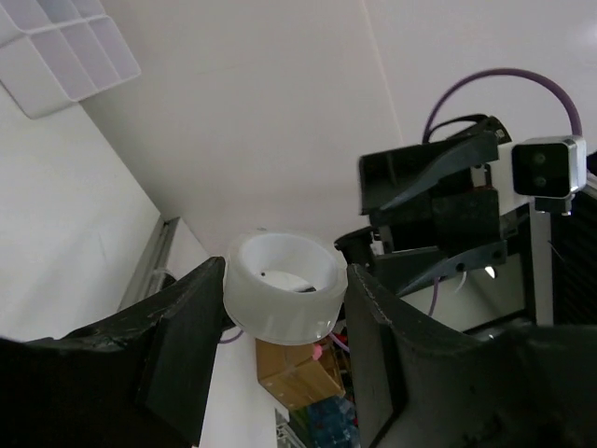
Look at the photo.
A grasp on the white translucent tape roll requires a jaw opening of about 4.5 cm.
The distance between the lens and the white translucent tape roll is 12.9 cm.
